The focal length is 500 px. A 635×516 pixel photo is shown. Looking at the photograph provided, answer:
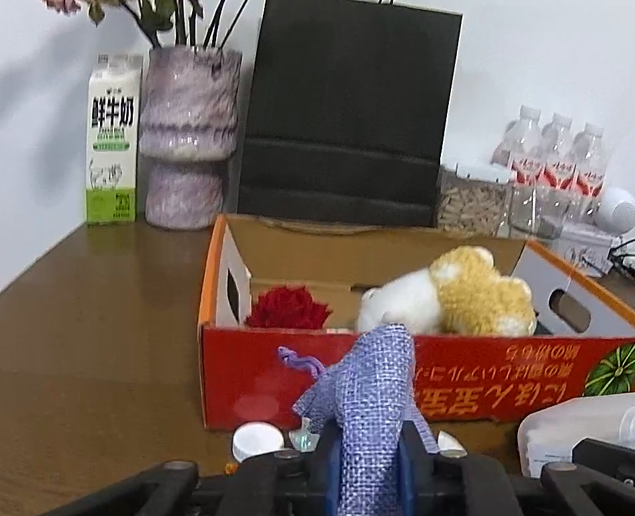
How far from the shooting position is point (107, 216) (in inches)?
25.74

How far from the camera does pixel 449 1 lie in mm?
664

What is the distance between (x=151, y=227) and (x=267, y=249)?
24.6cm

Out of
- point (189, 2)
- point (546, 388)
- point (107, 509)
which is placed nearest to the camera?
point (107, 509)

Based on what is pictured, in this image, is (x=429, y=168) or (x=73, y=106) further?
(x=73, y=106)

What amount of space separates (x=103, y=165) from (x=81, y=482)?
1.629 ft

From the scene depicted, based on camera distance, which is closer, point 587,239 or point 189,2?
point 189,2

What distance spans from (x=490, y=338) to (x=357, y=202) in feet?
1.276

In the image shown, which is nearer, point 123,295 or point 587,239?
point 123,295

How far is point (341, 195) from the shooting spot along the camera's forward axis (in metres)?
0.643

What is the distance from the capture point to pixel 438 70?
23.23 inches

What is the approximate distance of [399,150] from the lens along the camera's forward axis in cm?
62.7

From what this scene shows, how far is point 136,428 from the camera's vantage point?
0.278 metres

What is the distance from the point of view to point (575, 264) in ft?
2.172

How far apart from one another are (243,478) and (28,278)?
1.562 feet

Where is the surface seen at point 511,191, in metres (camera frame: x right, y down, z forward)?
(0.271, -0.098, 0.661)

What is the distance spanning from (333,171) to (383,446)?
53.4 centimetres

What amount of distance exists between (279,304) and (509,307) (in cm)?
16.1

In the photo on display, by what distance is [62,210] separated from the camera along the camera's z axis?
2.455 ft

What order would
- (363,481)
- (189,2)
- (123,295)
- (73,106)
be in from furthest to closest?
(73,106)
(189,2)
(123,295)
(363,481)

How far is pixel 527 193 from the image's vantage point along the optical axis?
2.182ft

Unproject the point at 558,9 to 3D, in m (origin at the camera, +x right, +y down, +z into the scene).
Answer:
(0.371, -0.412, 0.662)

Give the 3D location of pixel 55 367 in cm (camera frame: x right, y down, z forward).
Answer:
(-19.5, 7.5, 32.6)
